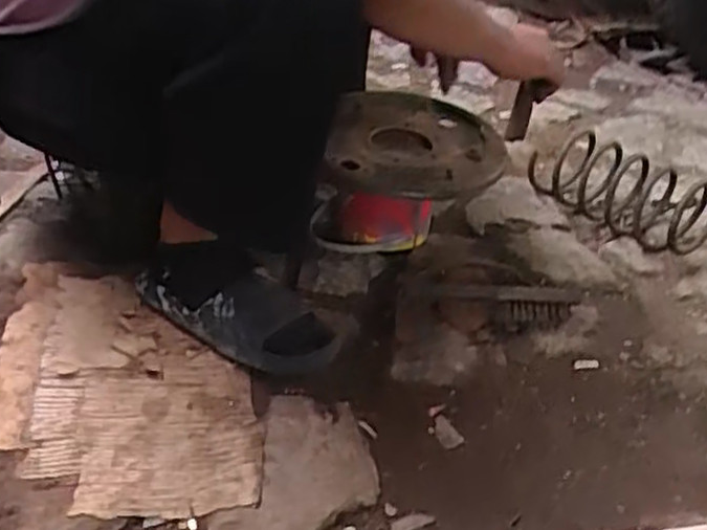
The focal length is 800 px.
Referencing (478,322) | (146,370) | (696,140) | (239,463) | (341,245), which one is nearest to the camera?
(239,463)

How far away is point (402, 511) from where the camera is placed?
836mm

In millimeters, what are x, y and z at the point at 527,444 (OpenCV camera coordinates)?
(201, 207, 920)

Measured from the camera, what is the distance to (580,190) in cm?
132.4

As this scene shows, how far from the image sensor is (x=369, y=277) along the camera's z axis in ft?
3.756

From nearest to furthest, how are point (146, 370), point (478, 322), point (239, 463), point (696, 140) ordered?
point (239, 463) → point (146, 370) → point (478, 322) → point (696, 140)

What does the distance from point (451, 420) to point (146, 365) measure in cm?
36.7

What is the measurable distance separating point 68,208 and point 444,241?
1.858 ft

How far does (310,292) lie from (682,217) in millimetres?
580

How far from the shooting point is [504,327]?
41.44 inches

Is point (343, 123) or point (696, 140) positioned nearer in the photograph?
point (343, 123)

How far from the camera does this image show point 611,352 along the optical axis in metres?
1.034

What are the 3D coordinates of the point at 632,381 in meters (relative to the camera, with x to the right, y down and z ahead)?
(0.350, 0.147, 1.002)

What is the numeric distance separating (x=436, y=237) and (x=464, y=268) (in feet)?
0.494

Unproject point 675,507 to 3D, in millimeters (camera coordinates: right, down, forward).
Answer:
(342, 258, 848)

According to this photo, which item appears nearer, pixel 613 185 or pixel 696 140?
pixel 613 185

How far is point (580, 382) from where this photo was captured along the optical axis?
3.292 feet

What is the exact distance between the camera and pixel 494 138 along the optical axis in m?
1.107

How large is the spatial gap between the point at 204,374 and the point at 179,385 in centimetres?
3.5

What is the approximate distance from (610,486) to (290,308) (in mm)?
420

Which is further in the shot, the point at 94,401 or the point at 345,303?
the point at 345,303

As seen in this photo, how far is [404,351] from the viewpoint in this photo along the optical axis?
1.013m

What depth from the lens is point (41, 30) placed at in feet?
2.638
